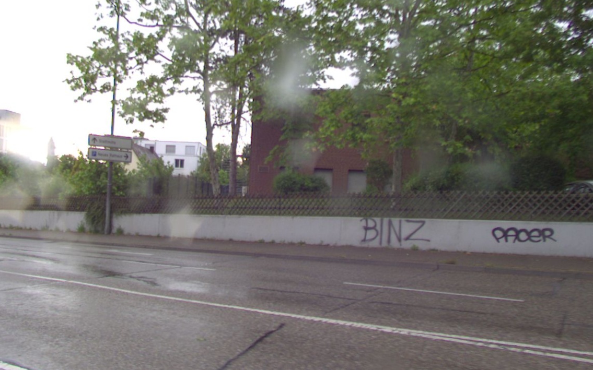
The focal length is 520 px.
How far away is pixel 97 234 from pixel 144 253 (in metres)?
7.62

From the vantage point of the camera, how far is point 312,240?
16.7 m

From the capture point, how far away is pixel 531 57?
15.3m

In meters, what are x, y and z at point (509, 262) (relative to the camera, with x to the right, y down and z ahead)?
(4.75, 1.70, 12.48)

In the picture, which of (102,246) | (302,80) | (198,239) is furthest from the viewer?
(302,80)

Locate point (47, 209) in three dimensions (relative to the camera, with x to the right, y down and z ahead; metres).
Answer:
(-12.13, 1.14, 24.09)

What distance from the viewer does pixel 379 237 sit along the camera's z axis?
1561cm

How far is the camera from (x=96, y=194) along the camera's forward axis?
920 inches

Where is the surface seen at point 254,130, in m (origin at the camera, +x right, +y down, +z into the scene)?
(-2.87, -3.57, 34.79)

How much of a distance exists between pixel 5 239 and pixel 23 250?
6197 millimetres

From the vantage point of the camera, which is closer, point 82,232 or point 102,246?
point 102,246

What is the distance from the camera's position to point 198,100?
19502 millimetres

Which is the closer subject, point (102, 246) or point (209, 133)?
point (102, 246)

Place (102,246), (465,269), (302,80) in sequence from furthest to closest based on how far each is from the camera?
(302,80)
(102,246)
(465,269)

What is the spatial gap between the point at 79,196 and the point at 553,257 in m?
19.1

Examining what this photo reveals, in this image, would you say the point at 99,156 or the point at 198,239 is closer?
the point at 198,239

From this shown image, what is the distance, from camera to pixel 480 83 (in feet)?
63.8

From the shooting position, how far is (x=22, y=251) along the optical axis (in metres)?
14.7

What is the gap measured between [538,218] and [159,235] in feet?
42.3

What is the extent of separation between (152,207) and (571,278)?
47.4ft

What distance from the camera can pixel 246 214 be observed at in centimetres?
1867

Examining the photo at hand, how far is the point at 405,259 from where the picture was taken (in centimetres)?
1299

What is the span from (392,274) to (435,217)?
15.3 feet
